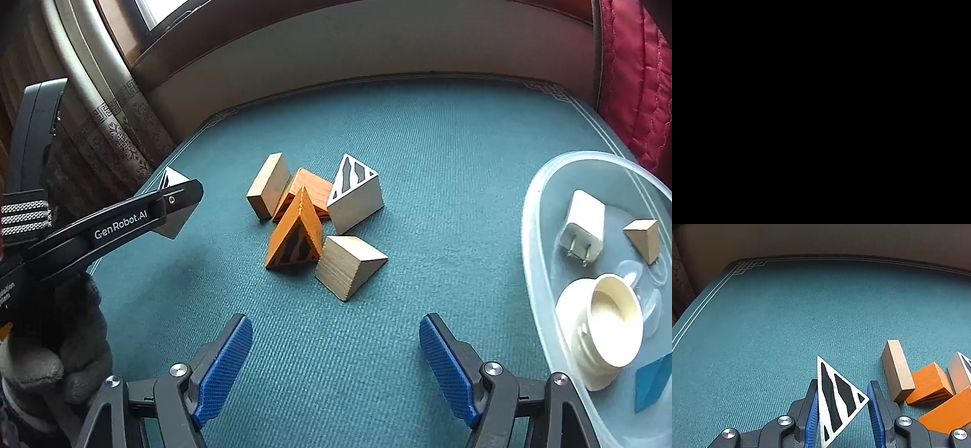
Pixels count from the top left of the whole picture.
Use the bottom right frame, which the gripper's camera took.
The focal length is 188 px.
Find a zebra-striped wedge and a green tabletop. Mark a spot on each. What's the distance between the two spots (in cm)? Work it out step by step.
Zebra-striped wedge: at (838, 401), depth ≈ 9.9 cm
Green tabletop: at (782, 319), depth ≈ 25.3 cm
Gap across the image ≈ 10.2 cm
Depth gap = 25.3 - 9.9 = 15.4 cm
Distance = √(gap across the image² + depth gap²) = √(10.2² + 15.4²) = 18.5 cm
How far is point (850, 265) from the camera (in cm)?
37.6
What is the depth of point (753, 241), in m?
0.387
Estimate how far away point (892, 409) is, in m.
0.093
